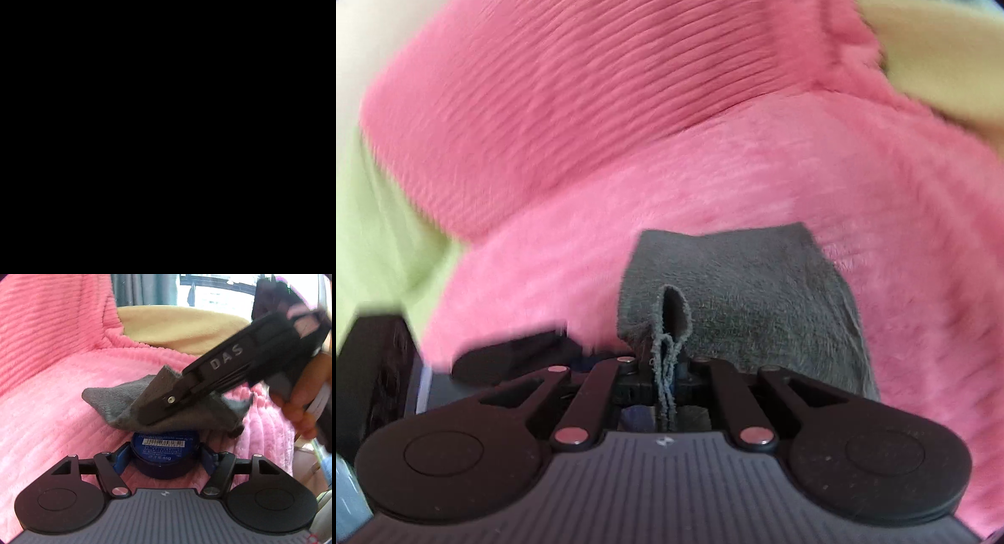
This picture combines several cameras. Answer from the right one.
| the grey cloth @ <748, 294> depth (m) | 0.148 |
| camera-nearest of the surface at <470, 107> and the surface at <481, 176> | surface at <470, 107> |
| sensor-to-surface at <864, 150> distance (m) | 0.234 |
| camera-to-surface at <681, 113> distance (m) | 0.406 |
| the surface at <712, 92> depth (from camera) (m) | 0.391 |
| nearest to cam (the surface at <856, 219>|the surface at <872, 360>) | surface at <872, 360> |
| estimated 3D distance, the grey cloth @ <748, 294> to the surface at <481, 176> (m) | 0.485 |
